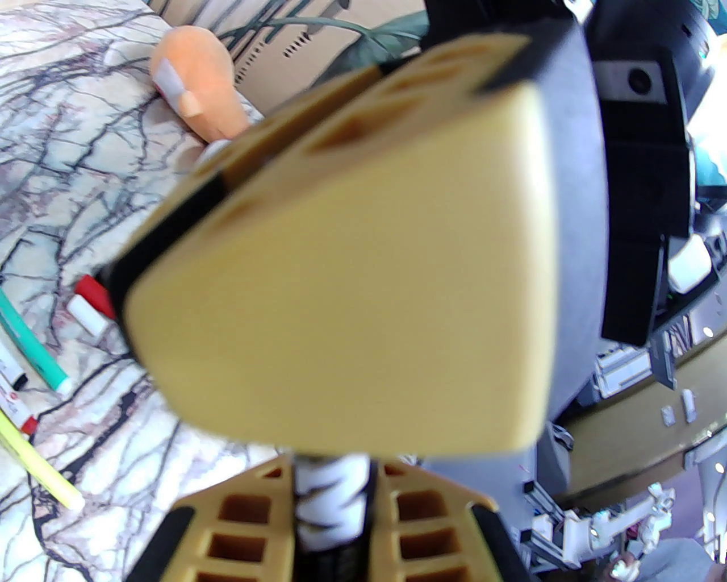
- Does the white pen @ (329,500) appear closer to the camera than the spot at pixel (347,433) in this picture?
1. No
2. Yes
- 1
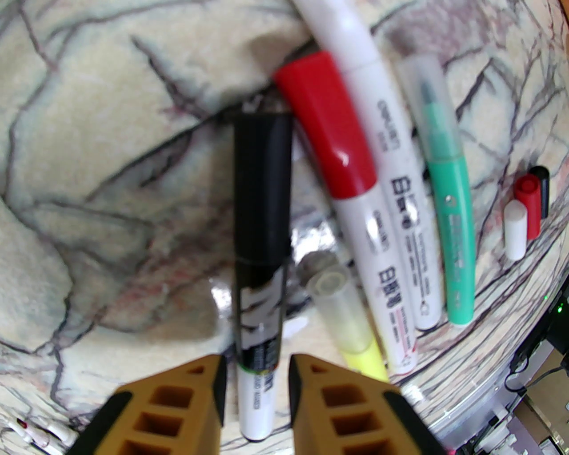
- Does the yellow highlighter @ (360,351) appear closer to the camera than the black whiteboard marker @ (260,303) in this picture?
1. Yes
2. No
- 2
